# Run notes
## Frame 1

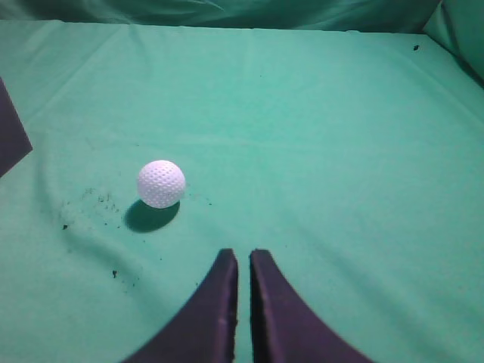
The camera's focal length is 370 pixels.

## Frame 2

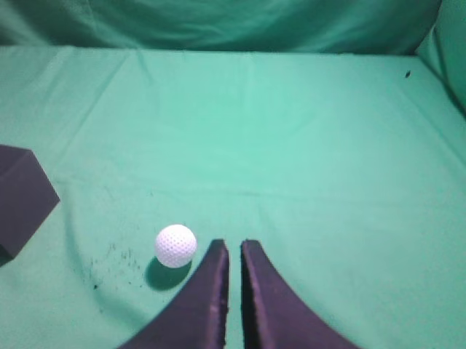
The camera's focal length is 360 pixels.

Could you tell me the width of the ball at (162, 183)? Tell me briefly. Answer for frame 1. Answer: About 38 mm.
